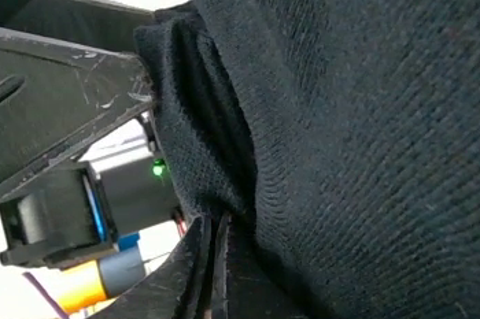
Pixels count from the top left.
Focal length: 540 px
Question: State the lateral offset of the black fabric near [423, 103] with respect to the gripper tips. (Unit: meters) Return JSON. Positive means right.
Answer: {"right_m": 0.032}

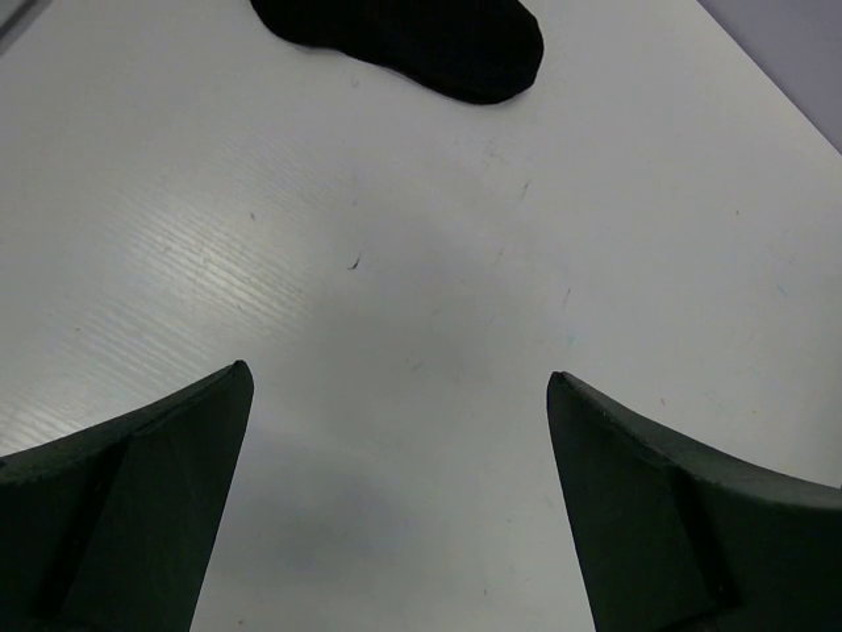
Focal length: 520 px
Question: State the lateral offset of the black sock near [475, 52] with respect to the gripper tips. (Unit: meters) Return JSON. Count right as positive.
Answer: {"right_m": 0.042}

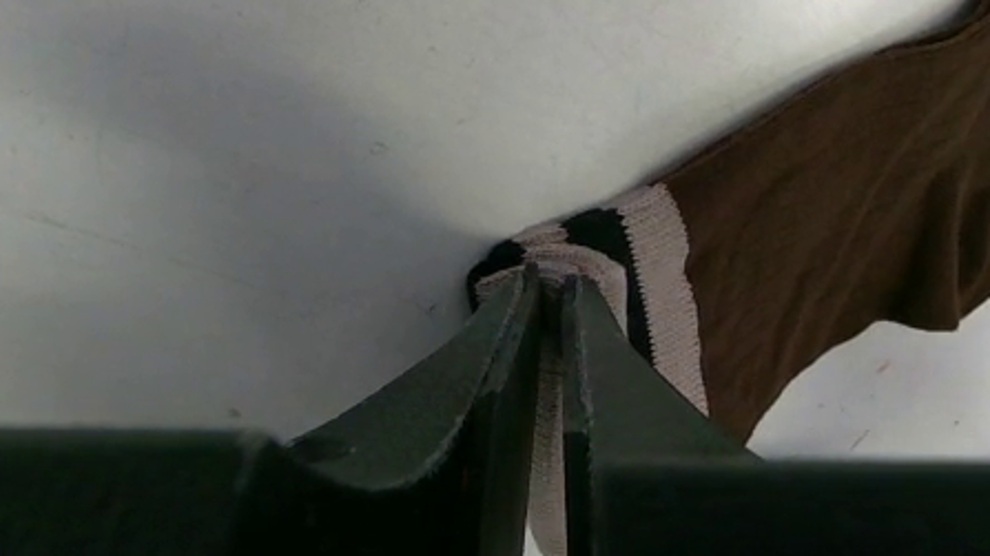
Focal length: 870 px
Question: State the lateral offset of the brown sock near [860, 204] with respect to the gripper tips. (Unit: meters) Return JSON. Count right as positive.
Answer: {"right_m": 0.071}

